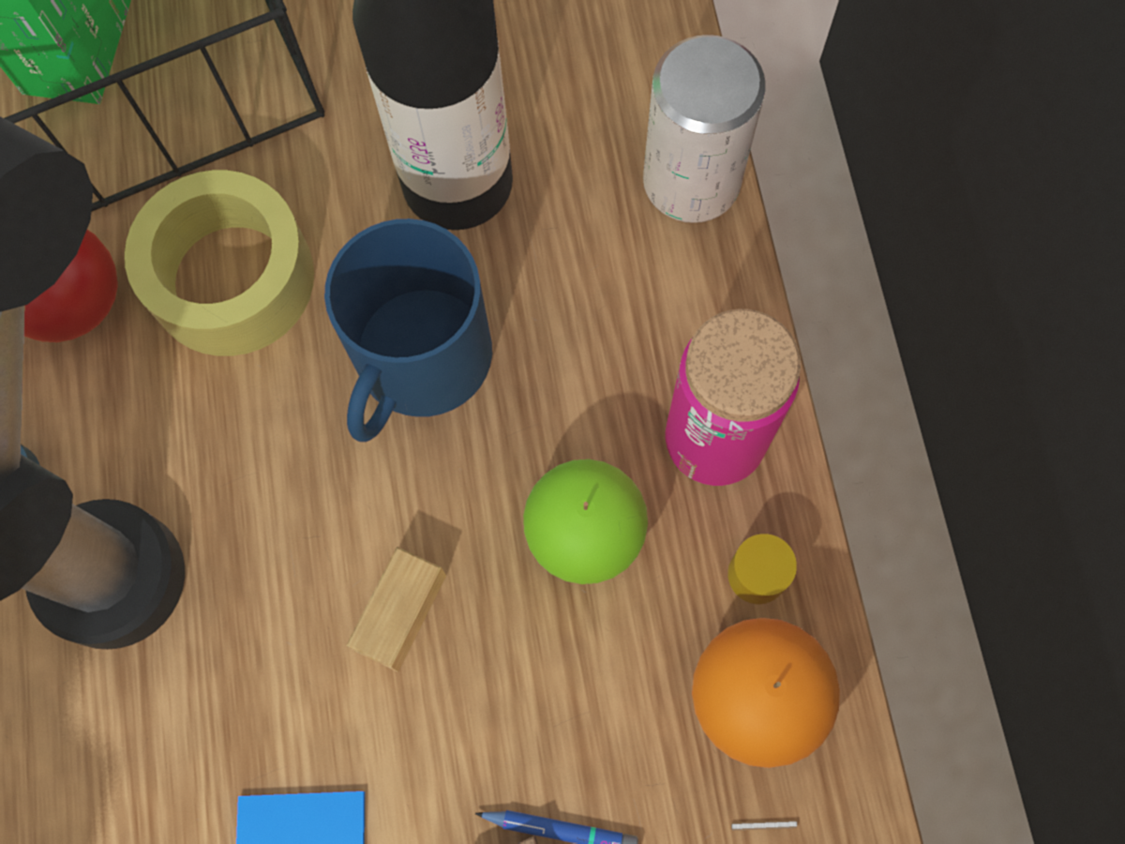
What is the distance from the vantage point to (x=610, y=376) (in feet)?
2.582

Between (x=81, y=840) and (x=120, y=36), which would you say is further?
(x=120, y=36)

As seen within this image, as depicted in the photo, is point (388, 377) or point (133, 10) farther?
point (133, 10)

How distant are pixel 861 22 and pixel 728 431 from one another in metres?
0.926

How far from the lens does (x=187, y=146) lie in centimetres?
84.1

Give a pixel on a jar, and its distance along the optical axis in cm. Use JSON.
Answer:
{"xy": [731, 396], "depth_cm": 62.9}

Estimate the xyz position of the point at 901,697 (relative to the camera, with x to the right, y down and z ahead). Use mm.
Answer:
(376, 305, 1355)

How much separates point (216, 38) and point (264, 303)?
159mm

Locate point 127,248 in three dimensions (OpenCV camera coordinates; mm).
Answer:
(-273, -109, 766)

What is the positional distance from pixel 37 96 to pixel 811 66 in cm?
104.1

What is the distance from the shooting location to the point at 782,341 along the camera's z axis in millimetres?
638

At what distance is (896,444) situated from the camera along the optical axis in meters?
1.441

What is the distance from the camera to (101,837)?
0.708m

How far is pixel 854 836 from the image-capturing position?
702mm

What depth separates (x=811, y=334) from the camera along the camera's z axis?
148.4 centimetres

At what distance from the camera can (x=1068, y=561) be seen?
3.617 feet

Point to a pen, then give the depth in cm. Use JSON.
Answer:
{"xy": [556, 828], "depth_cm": 69.6}

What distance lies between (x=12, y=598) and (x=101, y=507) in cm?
8.7
